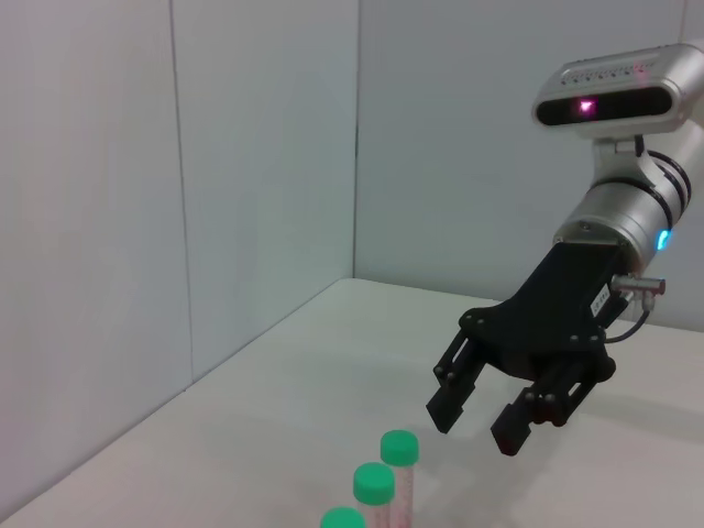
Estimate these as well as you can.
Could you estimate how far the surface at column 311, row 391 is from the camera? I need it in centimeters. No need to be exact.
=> 64 cm.
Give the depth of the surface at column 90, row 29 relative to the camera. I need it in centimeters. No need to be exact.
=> 46 cm.
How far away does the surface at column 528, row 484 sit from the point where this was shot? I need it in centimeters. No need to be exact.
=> 51 cm.
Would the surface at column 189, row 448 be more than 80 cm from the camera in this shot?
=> No.
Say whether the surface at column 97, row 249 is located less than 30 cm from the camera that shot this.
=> No.
